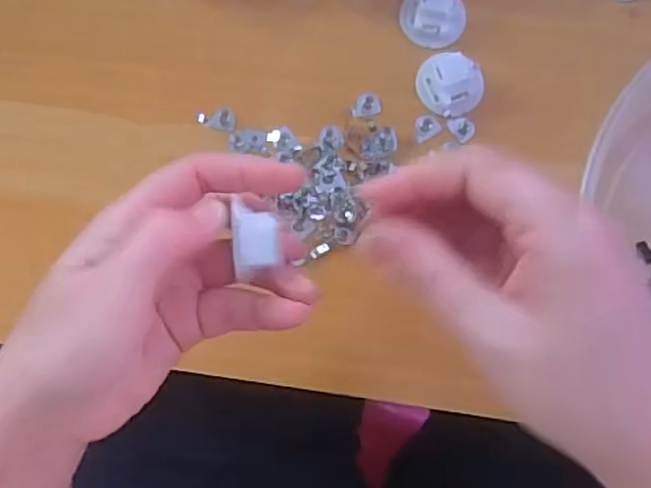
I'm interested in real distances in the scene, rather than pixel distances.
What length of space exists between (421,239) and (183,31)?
18.8 cm

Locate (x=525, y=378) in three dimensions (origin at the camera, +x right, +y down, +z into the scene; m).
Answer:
(0.060, 0.041, 0.224)

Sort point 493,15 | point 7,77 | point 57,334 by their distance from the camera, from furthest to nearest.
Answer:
point 493,15, point 7,77, point 57,334

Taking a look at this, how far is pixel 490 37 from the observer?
35.6cm

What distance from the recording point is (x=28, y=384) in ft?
0.70

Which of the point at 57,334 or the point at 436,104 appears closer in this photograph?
the point at 57,334

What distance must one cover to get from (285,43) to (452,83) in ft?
0.28

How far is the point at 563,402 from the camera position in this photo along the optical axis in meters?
0.22

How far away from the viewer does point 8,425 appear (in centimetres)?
21.8

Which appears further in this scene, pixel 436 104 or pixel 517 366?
pixel 436 104

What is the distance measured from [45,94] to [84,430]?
18.1 centimetres

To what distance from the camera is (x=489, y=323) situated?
224 millimetres

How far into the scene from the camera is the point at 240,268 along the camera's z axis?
242 mm

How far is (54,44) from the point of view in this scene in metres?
0.33

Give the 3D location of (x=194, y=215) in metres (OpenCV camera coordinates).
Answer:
(-0.048, -0.011, 0.230)

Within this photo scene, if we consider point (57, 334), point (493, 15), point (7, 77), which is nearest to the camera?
point (57, 334)

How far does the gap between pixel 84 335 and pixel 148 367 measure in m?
0.04

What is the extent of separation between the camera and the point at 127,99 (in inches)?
13.09

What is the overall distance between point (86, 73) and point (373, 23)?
0.15 meters

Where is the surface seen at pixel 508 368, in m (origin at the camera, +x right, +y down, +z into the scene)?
(0.055, 0.038, 0.225)

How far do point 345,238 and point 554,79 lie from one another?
5.48 inches

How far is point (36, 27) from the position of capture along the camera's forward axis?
1.078ft
